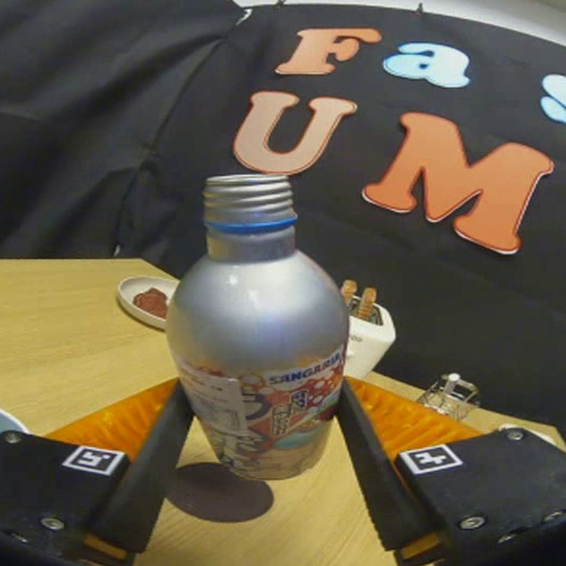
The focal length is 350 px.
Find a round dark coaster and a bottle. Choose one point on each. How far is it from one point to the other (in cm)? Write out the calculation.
Round dark coaster: at (219, 497), depth ≈ 24.0 cm
Bottle: at (258, 310), depth ≈ 10.0 cm
Offset across the image ≈ 22.0 cm
Depth offset = 24.0 - 10.0 = 14.0 cm
Straight-line distance = √(offset across the image² + depth offset²) = √(22.0² + 14.0²) = 26.1 cm
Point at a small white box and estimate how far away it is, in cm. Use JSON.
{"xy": [372, 337], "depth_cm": 42.4}
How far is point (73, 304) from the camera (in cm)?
50.7
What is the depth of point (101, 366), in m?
0.383
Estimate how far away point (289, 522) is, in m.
0.229
